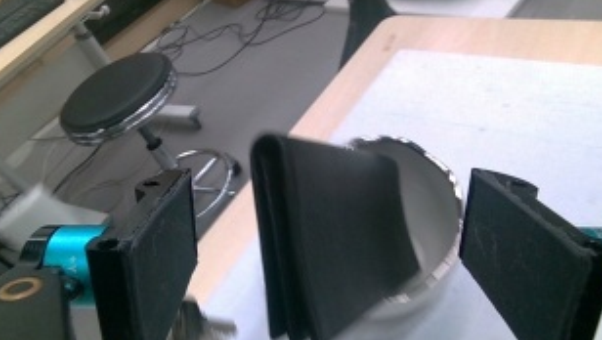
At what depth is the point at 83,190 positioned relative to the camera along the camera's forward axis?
1.736 metres

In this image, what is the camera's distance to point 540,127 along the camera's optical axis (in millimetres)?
425

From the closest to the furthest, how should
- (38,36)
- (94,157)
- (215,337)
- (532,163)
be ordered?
(215,337)
(532,163)
(38,36)
(94,157)

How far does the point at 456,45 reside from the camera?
564 mm

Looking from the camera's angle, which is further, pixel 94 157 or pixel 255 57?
pixel 255 57

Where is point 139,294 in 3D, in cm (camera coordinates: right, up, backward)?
(-2.8, -2.2, -7.3)

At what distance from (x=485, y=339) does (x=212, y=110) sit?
167.8cm

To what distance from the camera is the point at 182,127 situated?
6.013 ft

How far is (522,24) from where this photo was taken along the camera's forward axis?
0.554 metres

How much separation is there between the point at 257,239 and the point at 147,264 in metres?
0.365

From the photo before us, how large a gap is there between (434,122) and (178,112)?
4.965ft

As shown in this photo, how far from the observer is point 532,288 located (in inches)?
3.11

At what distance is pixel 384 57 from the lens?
1.951 ft

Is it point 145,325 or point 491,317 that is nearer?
point 145,325

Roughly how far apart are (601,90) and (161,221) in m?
0.489

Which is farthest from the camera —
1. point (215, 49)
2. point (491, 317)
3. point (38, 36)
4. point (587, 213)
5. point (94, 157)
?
point (215, 49)

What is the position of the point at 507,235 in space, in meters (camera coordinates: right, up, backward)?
(0.043, -0.014, -0.088)

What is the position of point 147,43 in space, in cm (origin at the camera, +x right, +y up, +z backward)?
(-90.6, 74.1, -251.9)

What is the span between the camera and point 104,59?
1717 millimetres

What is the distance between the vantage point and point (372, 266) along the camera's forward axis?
0.815 feet

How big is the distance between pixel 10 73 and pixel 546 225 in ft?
4.392

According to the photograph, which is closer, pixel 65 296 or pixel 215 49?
pixel 65 296

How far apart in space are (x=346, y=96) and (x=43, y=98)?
4.939 ft
